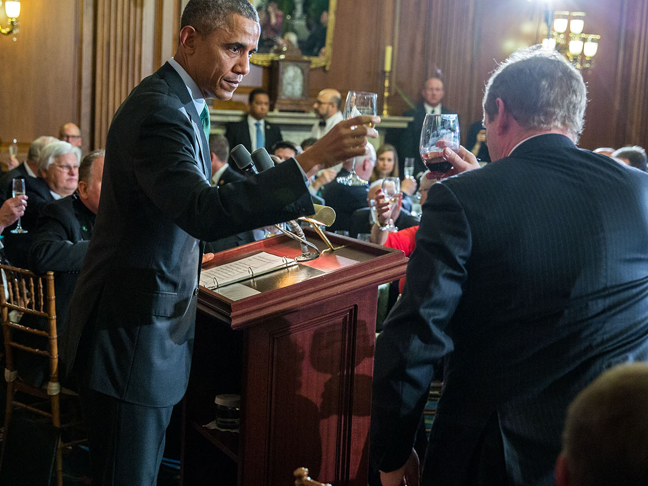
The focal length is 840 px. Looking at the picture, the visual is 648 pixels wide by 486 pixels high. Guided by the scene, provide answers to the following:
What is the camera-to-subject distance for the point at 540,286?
1661mm

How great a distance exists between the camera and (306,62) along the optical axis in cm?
960

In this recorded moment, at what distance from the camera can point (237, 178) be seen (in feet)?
20.2

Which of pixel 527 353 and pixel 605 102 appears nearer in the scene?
pixel 527 353

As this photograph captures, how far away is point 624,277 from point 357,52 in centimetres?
868

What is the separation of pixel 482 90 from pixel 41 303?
799 cm

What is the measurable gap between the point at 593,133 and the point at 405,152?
3.17 meters

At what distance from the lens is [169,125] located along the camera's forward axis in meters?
1.90

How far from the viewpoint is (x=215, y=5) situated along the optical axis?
79.5 inches

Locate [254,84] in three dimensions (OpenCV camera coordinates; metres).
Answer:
(-0.79, -1.80, 9.59)

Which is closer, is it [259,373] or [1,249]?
[259,373]

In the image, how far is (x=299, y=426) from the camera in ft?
7.88

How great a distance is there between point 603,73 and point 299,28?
14.0 ft

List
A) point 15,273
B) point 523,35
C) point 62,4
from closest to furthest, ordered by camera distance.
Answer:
point 15,273 < point 62,4 < point 523,35

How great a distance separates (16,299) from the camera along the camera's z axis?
3.43 meters

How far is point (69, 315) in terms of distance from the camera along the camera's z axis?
86.7 inches

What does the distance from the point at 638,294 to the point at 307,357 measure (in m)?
0.98

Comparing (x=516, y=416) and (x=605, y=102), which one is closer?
(x=516, y=416)

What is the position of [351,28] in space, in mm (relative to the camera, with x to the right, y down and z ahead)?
(320, -2542, 10000)

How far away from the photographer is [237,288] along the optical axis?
7.63 ft

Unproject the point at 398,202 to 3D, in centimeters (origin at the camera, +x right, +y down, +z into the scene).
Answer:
(39, -21, 442)

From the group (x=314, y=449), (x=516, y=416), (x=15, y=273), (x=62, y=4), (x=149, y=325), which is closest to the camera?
(x=516, y=416)

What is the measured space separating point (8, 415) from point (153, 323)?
6.30 feet
